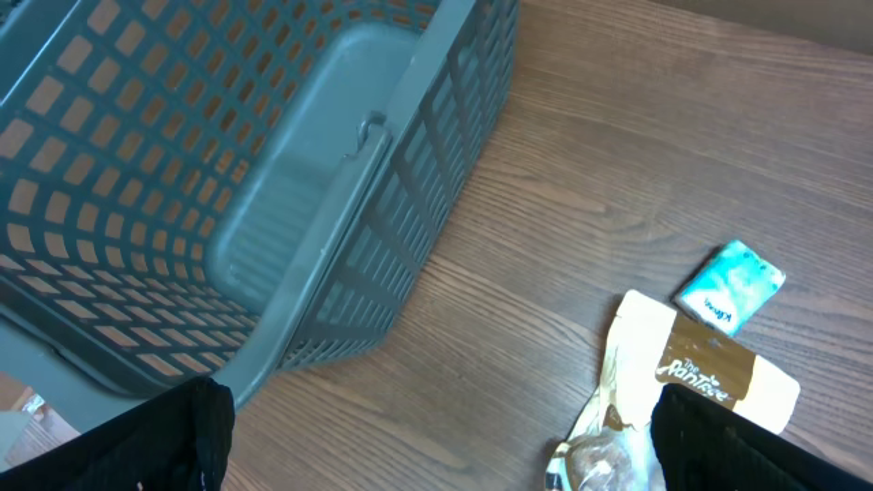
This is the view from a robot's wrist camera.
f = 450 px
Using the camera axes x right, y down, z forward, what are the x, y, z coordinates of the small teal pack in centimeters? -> 25.8, 2.9, 37.7
